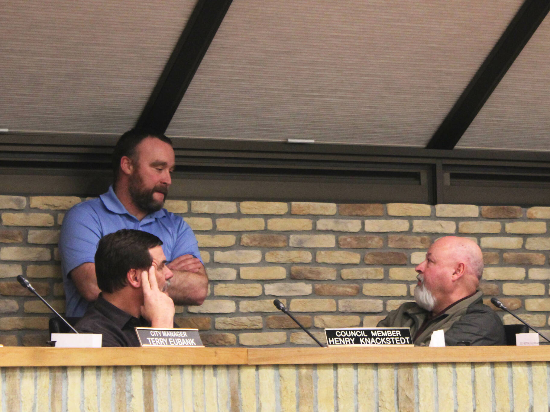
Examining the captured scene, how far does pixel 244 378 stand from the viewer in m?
3.84

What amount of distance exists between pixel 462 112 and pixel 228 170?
1159 mm

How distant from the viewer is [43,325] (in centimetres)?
721

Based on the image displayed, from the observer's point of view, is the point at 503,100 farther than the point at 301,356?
Yes

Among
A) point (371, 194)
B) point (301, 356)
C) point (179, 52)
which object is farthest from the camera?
point (371, 194)

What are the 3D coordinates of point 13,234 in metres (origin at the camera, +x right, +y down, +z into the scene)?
(-1.18, 0.13, 7.26)

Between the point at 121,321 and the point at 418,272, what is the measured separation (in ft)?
7.29

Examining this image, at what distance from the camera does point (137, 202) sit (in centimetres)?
702

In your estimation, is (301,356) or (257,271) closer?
(301,356)

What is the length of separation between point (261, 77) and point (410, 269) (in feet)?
4.97

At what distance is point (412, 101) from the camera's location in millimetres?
7536

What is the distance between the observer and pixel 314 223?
25.9 ft

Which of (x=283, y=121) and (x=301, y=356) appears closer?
(x=301, y=356)

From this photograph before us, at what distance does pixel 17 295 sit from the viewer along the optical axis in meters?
7.21

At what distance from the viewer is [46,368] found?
3.55 metres

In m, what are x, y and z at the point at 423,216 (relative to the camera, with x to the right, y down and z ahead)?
(0.76, 0.05, 8.15)

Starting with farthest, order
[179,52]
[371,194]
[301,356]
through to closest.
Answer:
[371,194], [179,52], [301,356]

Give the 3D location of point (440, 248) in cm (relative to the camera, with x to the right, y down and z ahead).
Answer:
(71, 18, 684)

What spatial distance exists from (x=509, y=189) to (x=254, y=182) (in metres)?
1.42

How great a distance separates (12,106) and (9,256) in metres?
0.72

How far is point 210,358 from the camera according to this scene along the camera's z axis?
3.78 metres

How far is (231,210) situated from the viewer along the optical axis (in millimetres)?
7738

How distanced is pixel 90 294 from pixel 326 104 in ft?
5.18
